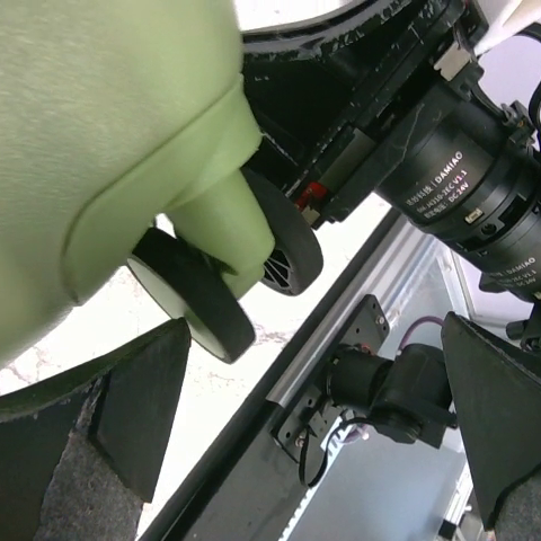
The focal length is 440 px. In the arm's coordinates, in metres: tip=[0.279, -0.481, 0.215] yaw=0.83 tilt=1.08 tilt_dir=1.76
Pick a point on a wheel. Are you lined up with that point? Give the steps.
Wheel: pixel (293, 265)
Where the gripper would land if lowered straight down: (80, 282)
Offset right in the image ≈ -0.003 m
Offset up in the image ≈ 0.021 m
Image right, in the arm's axes = (cos(yaw), sin(yaw)) = (cos(0.83), sin(0.83)) = (0.675, 0.738)
Image up, in the arm's axes = (-sin(yaw), cos(yaw)) = (-0.738, 0.675)
Move = offset right × image right + offset up × image up = -0.003 × (0.675, 0.738) + 0.021 × (-0.738, 0.675) = (-0.018, 0.012) m
New position = tip + move = (0.279, -0.481) + (-0.018, 0.012) = (0.261, -0.469) m
Distance to move = √((-0.018)² + 0.012²) = 0.022 m
Lined up (within 0.02 m)? 0.022 ≥ 0.02, so no
